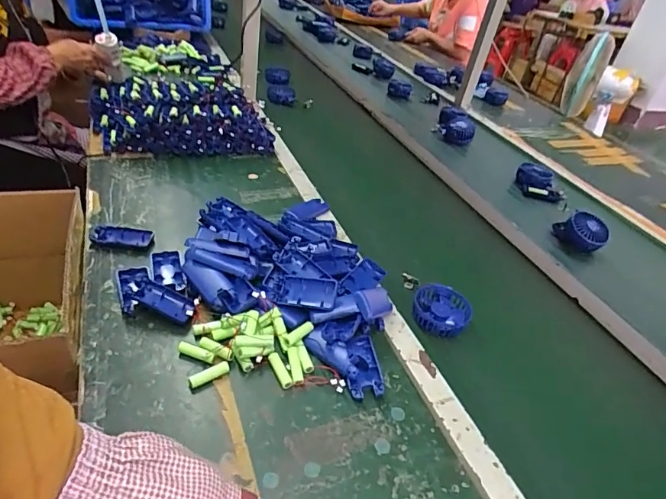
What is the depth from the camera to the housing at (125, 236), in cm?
75.6
